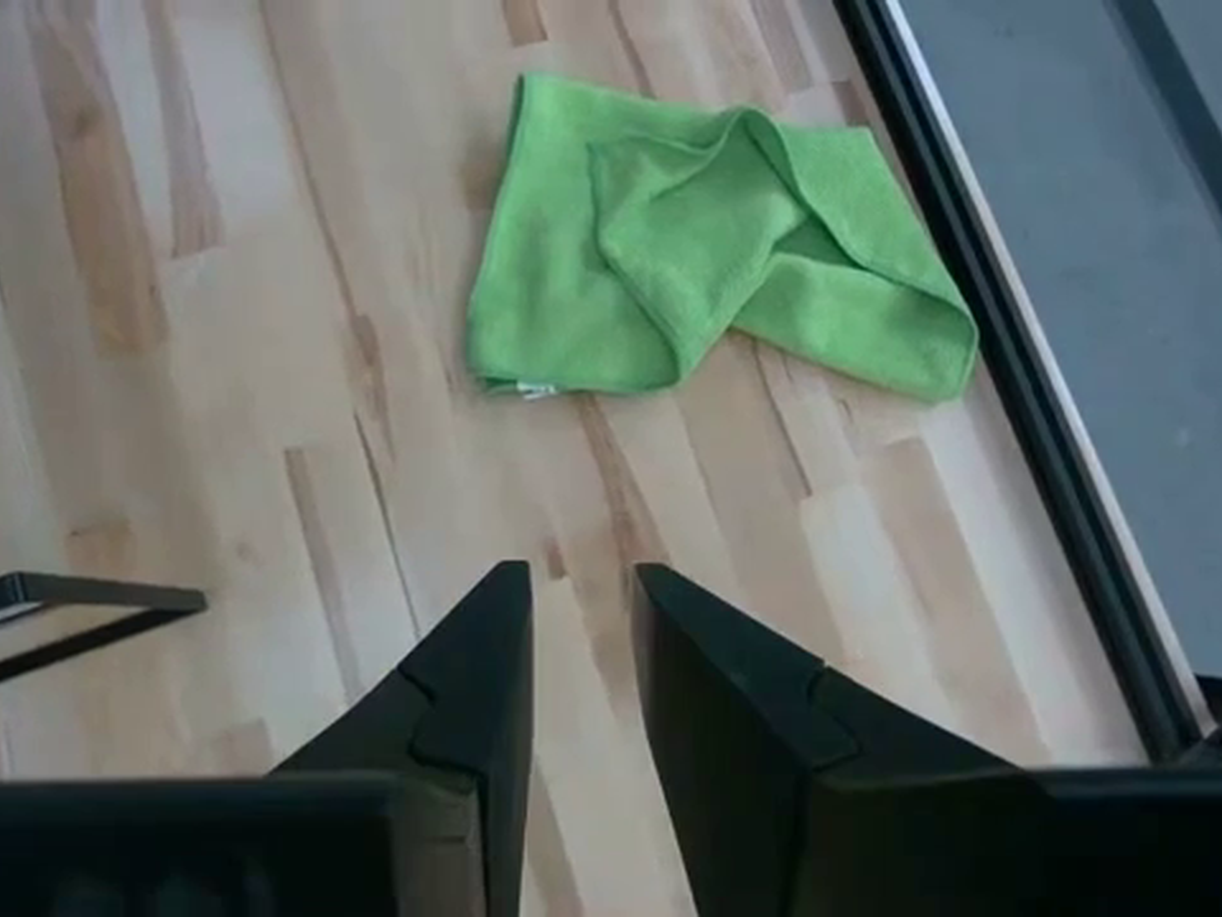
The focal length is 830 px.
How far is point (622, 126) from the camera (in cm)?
49.0
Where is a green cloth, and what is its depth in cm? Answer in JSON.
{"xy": [693, 225], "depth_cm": 47.1}
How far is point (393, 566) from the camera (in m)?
0.450
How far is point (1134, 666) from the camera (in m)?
0.444
